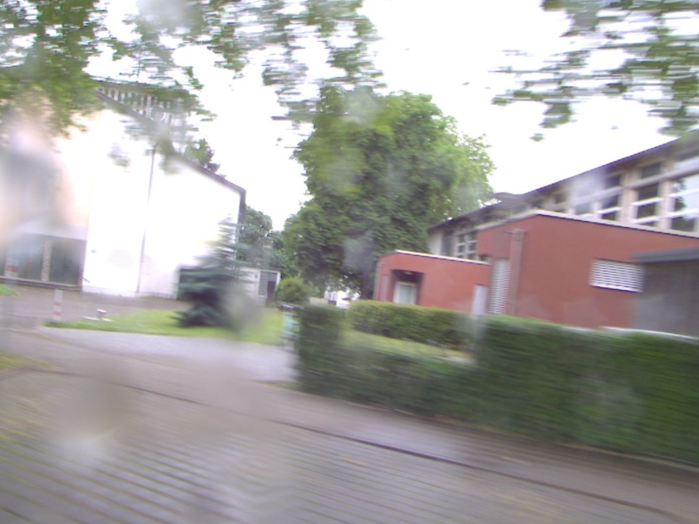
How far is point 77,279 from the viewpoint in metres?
45.7

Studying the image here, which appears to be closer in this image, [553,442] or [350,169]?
[553,442]

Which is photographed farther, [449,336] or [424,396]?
[449,336]

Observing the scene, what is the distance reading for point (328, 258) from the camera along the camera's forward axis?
39.8 meters

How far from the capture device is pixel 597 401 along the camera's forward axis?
27.4ft

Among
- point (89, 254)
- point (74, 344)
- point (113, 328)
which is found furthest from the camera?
point (89, 254)

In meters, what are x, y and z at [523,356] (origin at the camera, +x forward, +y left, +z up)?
(8.82, -2.33, -1.22)

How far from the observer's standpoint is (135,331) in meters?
17.4

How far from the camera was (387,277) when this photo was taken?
3488cm

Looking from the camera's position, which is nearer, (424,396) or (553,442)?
(553,442)

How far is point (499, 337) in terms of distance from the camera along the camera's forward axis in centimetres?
902

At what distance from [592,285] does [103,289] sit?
36.1 metres

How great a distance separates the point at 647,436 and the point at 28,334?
1271 cm

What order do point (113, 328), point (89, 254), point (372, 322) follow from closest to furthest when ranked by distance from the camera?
point (113, 328)
point (372, 322)
point (89, 254)

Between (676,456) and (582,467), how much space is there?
1.60 m

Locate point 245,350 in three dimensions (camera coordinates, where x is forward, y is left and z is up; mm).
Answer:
(15688, 2534, -2069)

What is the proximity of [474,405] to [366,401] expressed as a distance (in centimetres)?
169

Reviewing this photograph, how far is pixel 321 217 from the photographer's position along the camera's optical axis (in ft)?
130

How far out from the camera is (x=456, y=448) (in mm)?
9067

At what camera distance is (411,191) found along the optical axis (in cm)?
4007

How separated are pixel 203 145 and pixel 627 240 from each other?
11715 millimetres

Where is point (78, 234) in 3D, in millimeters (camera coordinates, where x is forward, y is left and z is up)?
(45422, 19080, 1820)

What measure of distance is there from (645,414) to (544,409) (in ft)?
3.92
